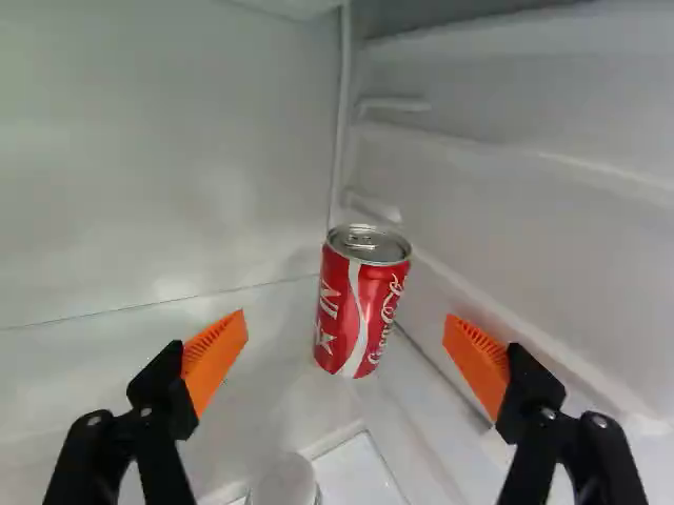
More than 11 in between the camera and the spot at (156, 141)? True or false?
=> false
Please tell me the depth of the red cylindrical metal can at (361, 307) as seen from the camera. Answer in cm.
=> around 14.9 cm
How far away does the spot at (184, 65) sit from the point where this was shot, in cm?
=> around 17.1 cm
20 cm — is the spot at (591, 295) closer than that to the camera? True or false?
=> true
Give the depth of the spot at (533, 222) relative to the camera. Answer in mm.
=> around 129 mm
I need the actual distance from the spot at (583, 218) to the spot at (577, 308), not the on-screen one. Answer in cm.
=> around 4.3 cm
